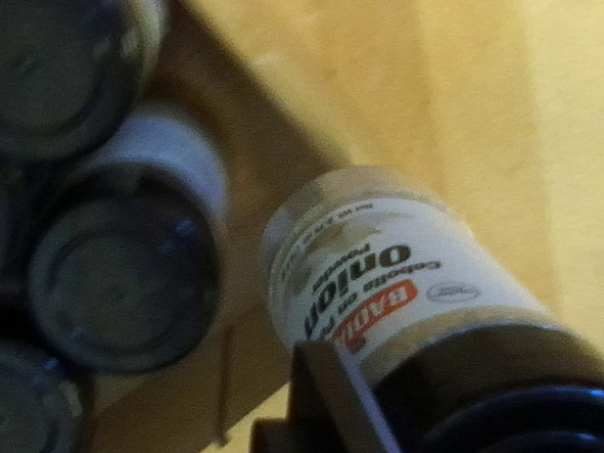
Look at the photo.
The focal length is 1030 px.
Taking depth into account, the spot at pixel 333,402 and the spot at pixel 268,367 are 0.16 m apart.
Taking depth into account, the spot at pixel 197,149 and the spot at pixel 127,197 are 0.05 m apart.
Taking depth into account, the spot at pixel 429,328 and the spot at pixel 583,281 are 0.21 m apart.
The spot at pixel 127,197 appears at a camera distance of 0.22 m.
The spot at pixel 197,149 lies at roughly 0.27 m from the camera.
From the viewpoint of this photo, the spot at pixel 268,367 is 0.30 m away.
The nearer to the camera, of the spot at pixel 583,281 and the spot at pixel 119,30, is the spot at pixel 119,30.
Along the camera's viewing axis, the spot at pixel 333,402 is 0.14 m out.
